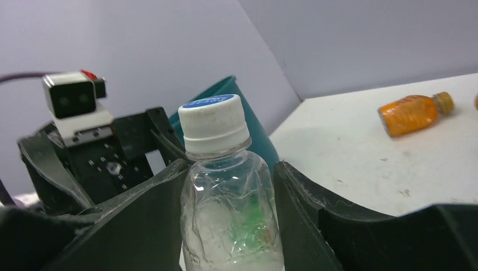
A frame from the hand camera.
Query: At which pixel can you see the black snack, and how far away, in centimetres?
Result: No black snack in view, so I can't say.
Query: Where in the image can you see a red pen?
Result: I can't answer that: there isn't a red pen in the photo.
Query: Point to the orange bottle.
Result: (411, 114)
